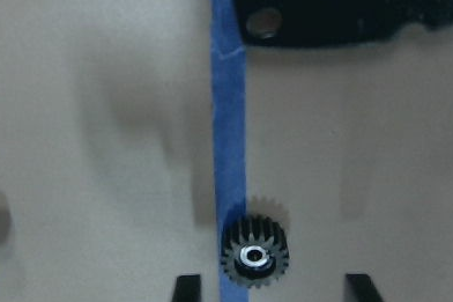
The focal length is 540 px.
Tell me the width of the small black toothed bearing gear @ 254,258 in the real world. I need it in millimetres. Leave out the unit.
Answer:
21
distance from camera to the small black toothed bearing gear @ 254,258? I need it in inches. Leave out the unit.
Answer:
6.7
